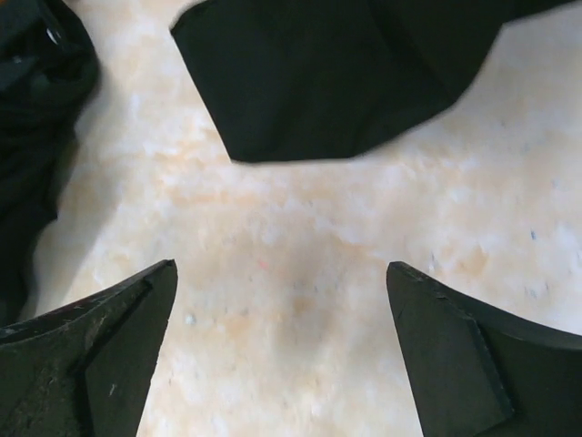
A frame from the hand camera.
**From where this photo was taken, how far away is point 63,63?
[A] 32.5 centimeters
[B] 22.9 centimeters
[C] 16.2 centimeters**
A

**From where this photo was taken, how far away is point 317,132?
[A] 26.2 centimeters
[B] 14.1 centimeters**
A

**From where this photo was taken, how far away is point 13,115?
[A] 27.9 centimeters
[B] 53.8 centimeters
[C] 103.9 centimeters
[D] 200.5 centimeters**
A

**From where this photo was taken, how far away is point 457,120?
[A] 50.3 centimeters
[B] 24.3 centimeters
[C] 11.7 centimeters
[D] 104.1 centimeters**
B

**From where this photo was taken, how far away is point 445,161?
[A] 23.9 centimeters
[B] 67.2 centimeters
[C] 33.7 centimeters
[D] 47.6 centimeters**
A

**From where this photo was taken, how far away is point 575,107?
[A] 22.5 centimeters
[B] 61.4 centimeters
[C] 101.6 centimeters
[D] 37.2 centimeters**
A

